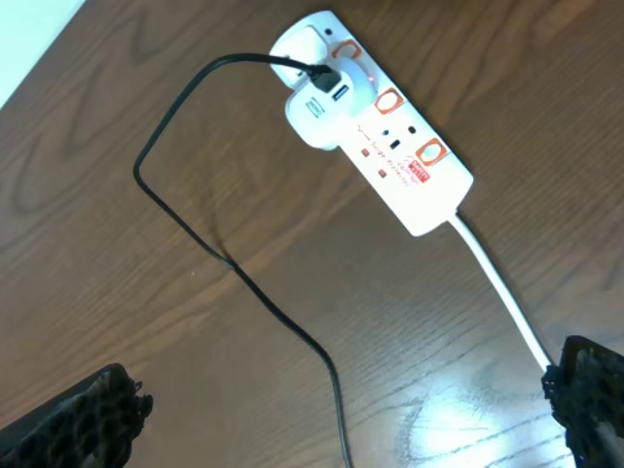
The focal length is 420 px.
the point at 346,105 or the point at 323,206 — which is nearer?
the point at 346,105

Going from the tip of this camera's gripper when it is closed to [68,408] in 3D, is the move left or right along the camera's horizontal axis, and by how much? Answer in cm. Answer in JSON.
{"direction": "left", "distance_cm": 4.6}

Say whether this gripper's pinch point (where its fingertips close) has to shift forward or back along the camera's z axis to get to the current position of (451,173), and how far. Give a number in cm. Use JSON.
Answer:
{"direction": "forward", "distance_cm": 22.4}

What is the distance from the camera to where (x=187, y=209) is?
0.428 metres

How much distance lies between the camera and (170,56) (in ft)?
1.383

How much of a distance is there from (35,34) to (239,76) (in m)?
0.241

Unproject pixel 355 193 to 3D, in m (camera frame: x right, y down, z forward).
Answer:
(0.039, -0.036, 0.369)

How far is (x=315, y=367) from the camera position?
0.394 metres

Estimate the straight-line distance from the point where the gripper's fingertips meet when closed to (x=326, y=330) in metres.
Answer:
0.298

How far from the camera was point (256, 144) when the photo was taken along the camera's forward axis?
1.305ft

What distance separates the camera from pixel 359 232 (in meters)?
0.370

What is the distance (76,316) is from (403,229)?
0.382 metres

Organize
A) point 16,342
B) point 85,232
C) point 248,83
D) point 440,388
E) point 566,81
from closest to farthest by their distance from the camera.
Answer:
point 566,81 → point 440,388 → point 248,83 → point 85,232 → point 16,342

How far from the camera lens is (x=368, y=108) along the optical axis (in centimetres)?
33.5

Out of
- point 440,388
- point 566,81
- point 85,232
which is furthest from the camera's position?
point 85,232

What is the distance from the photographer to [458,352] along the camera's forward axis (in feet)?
1.143

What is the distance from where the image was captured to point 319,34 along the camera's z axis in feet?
1.120

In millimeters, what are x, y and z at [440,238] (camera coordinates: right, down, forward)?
(107, 4, 347)

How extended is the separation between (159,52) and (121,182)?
5.46 inches

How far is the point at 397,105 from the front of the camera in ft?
1.087

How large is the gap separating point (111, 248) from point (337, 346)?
267 mm

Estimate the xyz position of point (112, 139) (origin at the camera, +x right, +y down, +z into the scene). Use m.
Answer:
(-0.210, -0.100, 0.453)

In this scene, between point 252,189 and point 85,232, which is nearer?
point 252,189

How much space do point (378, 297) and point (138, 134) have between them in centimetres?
29.4

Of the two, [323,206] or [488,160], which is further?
[323,206]

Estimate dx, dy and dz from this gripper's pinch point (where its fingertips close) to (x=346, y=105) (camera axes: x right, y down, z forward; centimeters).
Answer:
(2.2, -12.9, 21.4)

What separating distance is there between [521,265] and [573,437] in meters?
0.270
